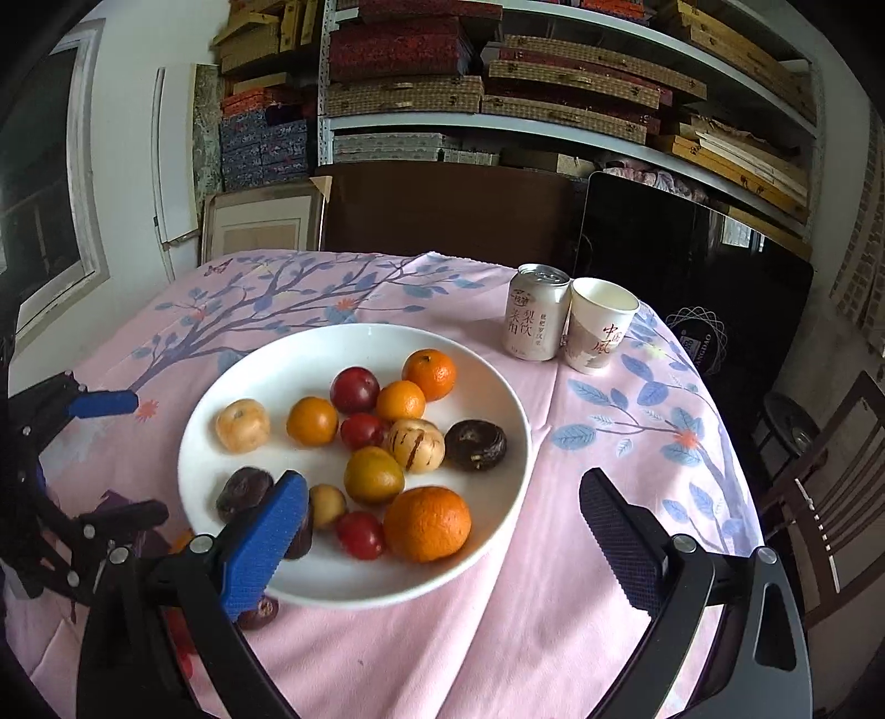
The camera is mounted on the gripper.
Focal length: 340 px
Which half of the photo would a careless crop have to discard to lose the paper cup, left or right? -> Right
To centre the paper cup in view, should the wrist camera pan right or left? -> Right
